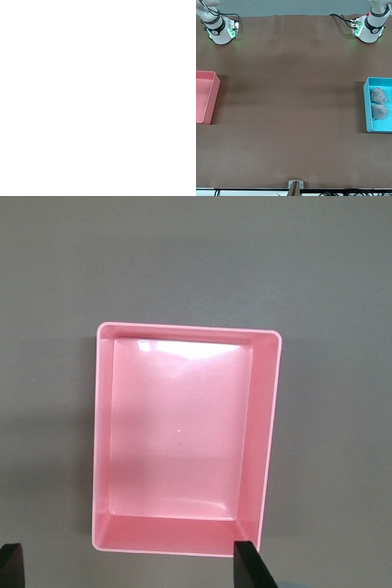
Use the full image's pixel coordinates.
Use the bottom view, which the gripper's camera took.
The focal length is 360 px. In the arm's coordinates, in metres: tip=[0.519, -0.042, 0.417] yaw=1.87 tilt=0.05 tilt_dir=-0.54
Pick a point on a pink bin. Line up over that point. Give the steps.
Pink bin: at (100, 463)
Going straight down, the gripper lands at: (151, 417)
Error right in the picture ~ -0.074 m
Error up in the picture ~ -0.059 m
Picture right, in the arm's axes = (cos(yaw), sin(yaw)) = (cos(1.87), sin(1.87)) = (-0.295, 0.956)
Picture up, in the arm's axes = (-sin(yaw), cos(yaw)) = (-0.956, -0.295)
Move = error right * picture right + error up * picture up = -0.074 * (-0.295, 0.956) + (-0.059) * (-0.956, -0.295) = (0.078, -0.053) m
Target = tip + move = (0.519, -0.042) + (0.078, -0.053) = (0.597, -0.095) m
Length of the move = sqrt(0.078**2 + (-0.053)**2) = 0.094 m
Lined up already (within 0.02 m)? 0.094 >= 0.02, so no
